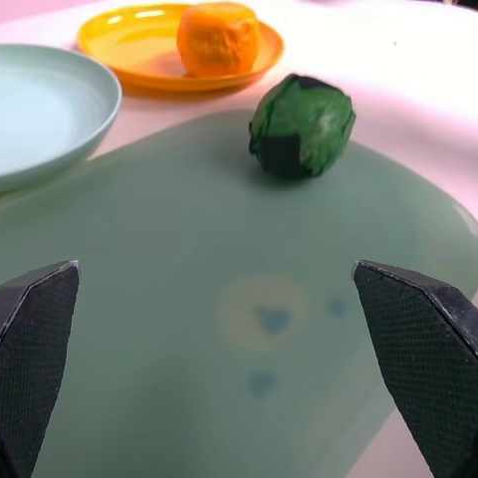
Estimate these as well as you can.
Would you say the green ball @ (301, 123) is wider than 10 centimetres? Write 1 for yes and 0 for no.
0

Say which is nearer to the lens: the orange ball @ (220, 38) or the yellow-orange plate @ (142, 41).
The orange ball.

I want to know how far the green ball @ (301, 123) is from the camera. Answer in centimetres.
Roughly 21.5 centimetres.

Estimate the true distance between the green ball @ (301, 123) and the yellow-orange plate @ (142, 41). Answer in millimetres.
Roughly 256 millimetres.

